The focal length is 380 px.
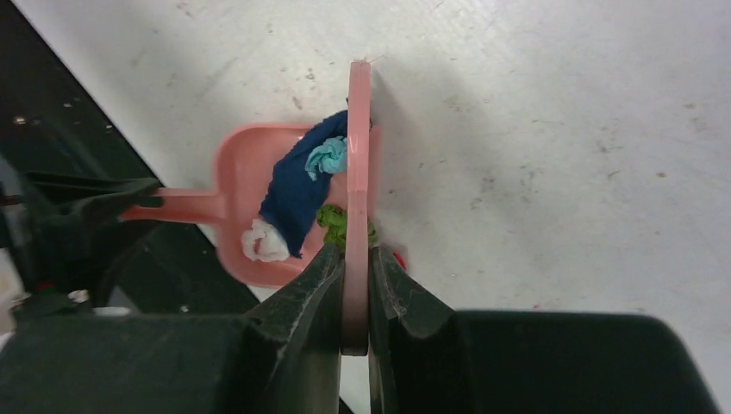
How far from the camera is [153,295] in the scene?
39.6cm

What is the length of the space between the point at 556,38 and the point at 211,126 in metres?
0.269

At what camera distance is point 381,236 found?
1.030 ft

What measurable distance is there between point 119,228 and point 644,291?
38.6cm

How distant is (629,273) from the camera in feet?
0.908

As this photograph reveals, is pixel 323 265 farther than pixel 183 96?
No

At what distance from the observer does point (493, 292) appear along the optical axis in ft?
1.009

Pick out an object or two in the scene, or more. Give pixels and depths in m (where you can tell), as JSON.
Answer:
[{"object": "light blue scrap", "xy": [328, 158]}, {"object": "white scrap", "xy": [263, 243], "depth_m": 0.318}, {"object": "paper scraps", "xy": [297, 194]}, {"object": "green scrap", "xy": [330, 220]}, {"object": "pink brush", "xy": [357, 129]}]

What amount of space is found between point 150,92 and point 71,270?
178mm

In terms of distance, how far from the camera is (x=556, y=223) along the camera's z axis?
0.911 feet

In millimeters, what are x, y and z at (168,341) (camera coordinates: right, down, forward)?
(-16, 11, 31)

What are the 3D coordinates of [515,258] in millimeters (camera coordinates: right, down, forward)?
(120, 41, 294)

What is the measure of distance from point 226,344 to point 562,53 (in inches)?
10.90

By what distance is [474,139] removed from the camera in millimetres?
272

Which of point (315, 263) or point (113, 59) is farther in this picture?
point (113, 59)

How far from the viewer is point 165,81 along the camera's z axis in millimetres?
314

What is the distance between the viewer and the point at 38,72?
13.38 inches

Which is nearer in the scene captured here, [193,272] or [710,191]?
[710,191]
